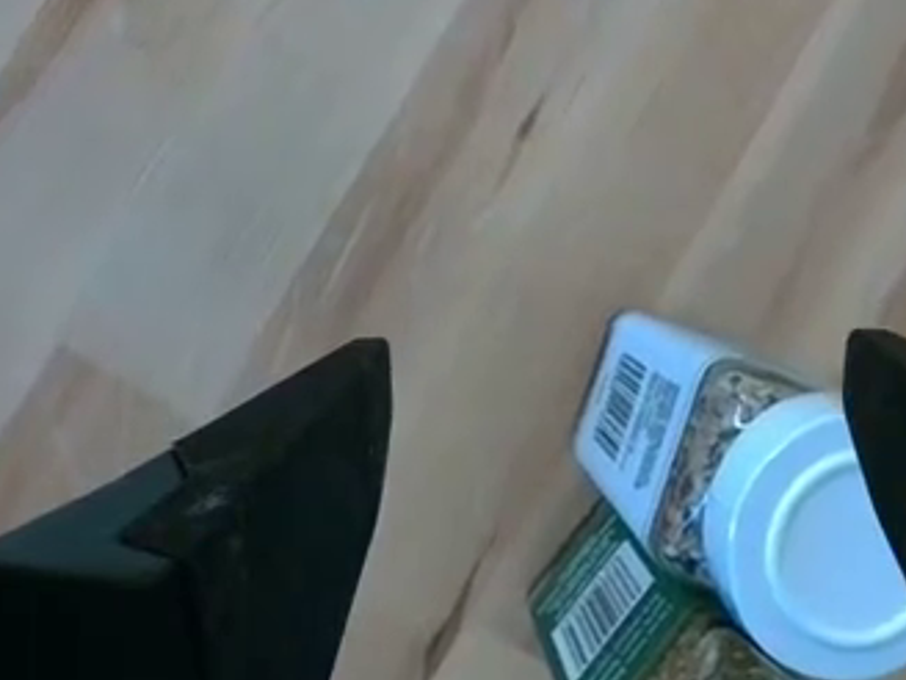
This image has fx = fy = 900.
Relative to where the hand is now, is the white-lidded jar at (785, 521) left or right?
Right, as far as I can tell.
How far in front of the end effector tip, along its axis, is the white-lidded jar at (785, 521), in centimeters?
About 2.2 cm along the axis.
